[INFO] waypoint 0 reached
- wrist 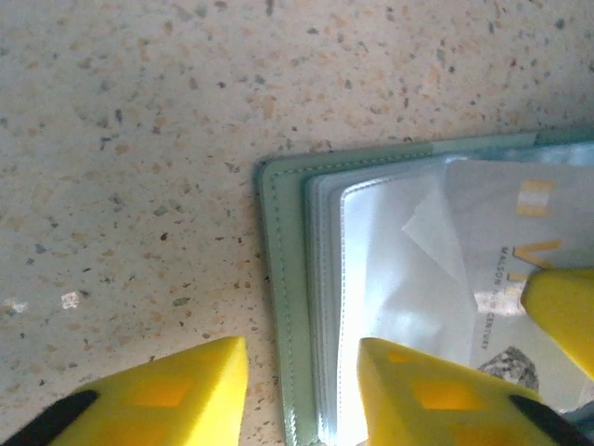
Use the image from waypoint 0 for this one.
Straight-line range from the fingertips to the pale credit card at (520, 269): 79 mm.
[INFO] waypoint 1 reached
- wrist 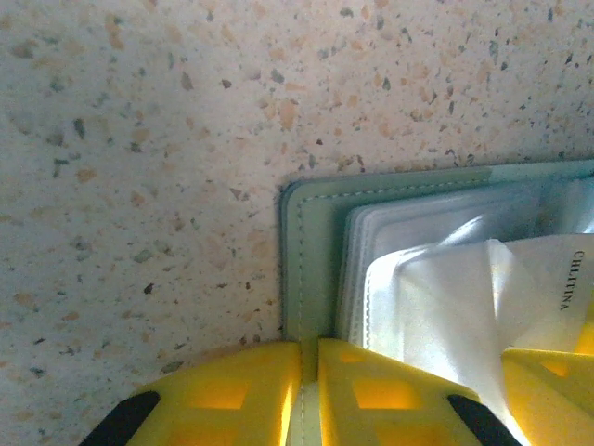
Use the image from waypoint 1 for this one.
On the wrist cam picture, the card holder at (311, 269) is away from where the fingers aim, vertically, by 25 mm up.
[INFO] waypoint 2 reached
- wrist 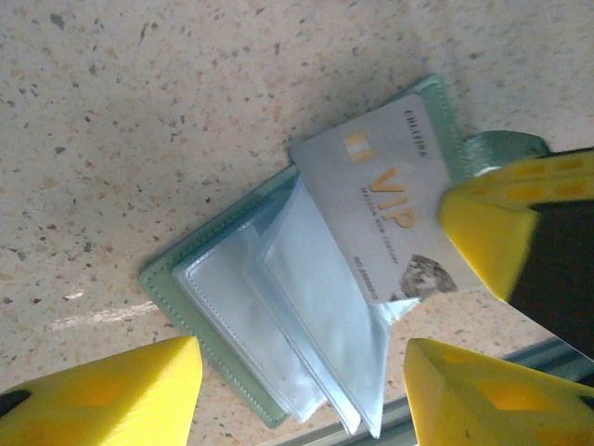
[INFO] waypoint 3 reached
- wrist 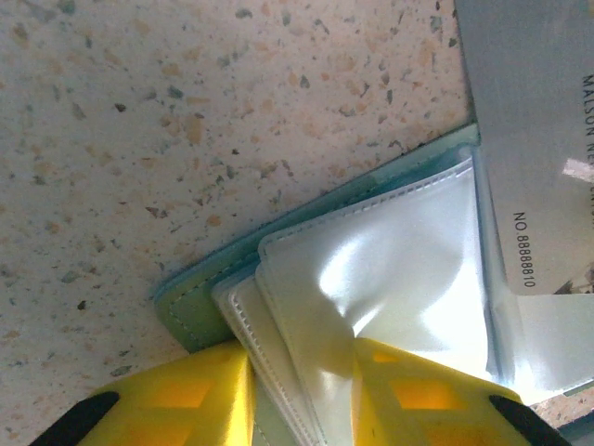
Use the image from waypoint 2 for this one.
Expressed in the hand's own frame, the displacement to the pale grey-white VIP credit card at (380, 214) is 33 mm to the right, 7 mm up and 70 mm forward.
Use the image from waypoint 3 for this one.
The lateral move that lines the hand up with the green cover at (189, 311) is 26 mm to the left.
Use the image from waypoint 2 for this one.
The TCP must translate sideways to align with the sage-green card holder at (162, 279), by 56 mm to the left.
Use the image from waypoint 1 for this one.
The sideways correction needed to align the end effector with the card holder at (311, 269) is 2 mm to the right.
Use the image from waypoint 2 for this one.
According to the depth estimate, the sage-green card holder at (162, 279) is 144 mm from the camera.
